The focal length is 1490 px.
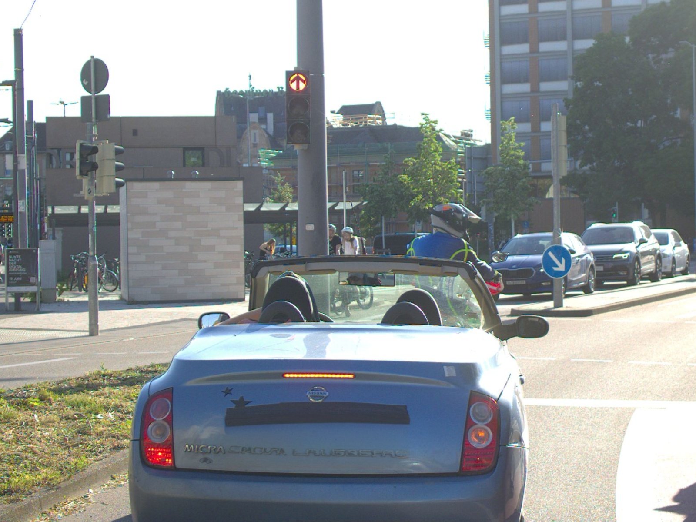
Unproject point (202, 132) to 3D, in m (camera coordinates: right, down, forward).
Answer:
(-7.04, -6.23, 72.46)

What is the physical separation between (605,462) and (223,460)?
4.89 meters

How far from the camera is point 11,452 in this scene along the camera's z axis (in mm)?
9415

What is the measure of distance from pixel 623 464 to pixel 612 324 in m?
14.2

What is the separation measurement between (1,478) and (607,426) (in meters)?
5.22

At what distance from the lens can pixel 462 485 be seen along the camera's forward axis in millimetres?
5722

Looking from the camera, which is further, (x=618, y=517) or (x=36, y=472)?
(x=36, y=472)

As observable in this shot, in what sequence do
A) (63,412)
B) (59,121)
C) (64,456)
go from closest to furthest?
(64,456) → (63,412) → (59,121)

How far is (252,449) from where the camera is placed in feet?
18.3

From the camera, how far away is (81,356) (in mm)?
19870

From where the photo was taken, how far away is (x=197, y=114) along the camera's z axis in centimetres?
7243

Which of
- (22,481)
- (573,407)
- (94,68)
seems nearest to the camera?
(22,481)

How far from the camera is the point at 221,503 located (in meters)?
5.75

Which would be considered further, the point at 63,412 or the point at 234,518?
the point at 63,412

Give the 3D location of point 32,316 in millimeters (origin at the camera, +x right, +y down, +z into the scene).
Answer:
(-5953, 1046, 28170)

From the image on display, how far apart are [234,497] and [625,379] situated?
10308 millimetres

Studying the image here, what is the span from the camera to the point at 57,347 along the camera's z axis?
2217 centimetres

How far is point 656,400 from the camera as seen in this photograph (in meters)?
13.6

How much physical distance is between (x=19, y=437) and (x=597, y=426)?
4.54 meters

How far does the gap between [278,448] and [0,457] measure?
13.0ft

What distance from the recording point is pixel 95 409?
11501mm

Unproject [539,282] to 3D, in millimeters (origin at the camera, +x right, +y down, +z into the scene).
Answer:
(4053, 454, 31556)

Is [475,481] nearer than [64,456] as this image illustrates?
Yes
